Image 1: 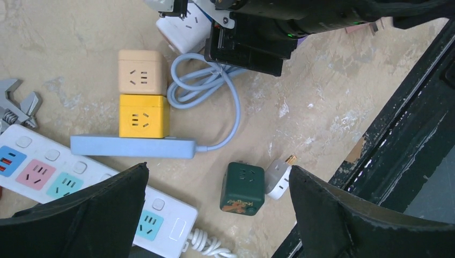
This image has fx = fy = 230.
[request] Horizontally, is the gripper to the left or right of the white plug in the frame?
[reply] Left
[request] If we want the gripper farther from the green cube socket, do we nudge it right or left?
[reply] Left
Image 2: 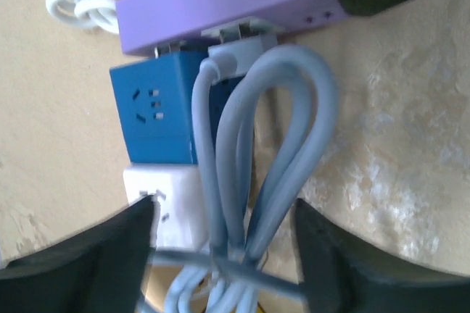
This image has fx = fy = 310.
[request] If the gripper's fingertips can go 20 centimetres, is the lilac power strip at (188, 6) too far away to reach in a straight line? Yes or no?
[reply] No
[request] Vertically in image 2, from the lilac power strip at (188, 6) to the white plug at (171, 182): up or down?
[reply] Down
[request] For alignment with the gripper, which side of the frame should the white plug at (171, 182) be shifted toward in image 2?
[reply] Right
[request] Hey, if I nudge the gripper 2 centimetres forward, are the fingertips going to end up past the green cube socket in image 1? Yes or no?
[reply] No
